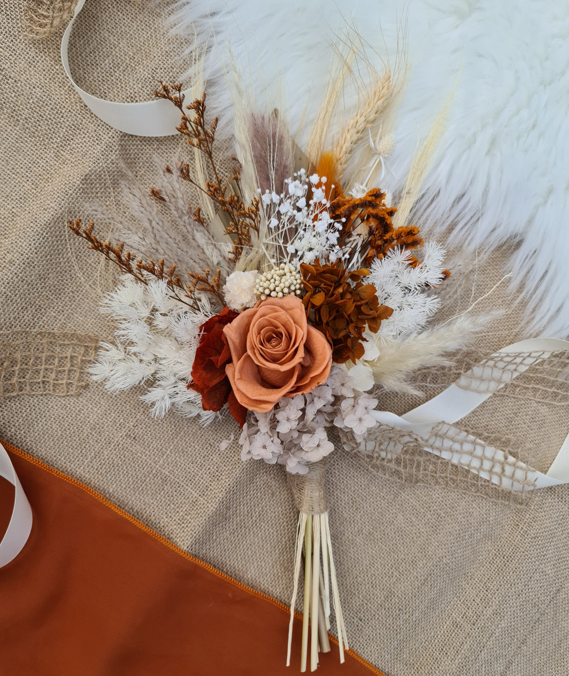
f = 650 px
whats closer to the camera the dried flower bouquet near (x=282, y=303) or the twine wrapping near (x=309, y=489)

dried flower bouquet

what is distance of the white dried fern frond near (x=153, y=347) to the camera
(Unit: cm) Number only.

38.3

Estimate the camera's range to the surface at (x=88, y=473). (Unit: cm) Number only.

40.2

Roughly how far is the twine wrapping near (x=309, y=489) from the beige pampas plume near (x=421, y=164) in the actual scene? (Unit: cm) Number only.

20.7

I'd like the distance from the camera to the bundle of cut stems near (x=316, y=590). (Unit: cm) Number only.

39.6

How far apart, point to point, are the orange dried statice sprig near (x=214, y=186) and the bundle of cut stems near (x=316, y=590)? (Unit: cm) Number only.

24.7

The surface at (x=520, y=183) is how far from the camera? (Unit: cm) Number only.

40.4

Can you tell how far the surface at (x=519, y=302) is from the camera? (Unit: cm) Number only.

43.1

